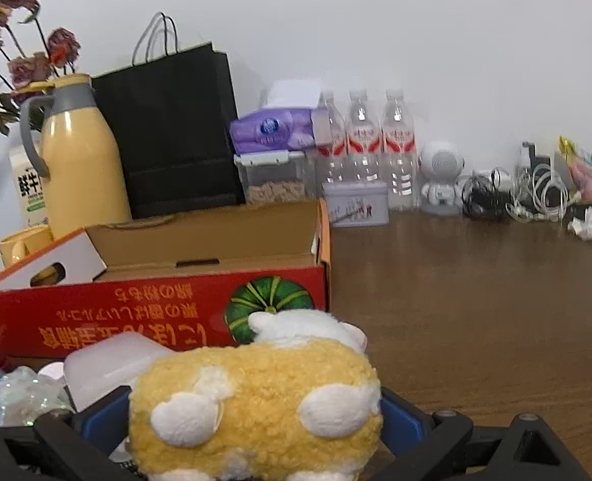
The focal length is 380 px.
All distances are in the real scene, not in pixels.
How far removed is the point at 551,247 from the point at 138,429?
547 mm

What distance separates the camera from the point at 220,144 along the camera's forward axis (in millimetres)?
608

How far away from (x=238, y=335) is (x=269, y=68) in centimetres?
57.8

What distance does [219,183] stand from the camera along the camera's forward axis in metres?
0.63

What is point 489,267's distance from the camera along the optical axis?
0.40 meters

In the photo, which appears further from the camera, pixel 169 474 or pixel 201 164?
pixel 201 164

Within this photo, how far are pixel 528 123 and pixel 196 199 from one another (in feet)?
2.23

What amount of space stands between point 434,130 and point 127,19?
65.7cm

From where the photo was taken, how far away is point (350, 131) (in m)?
0.66

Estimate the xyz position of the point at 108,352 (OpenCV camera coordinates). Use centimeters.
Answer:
(-10.8, 6.2, 19.3)

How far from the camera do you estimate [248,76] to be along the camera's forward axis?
2.231 feet

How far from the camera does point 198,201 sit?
2.091 feet

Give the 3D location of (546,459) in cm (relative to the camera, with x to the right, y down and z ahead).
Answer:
(6.1, 4.7, 6.3)

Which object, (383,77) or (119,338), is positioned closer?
(119,338)

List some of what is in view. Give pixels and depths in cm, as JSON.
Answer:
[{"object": "shiny crumpled wad", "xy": [23, 394], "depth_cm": 14.0}, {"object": "translucent lidded box", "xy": [115, 366], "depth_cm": 17.4}]

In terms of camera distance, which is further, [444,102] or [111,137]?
[444,102]

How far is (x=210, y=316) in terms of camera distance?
0.809 feet

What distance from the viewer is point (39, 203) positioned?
1.955 feet
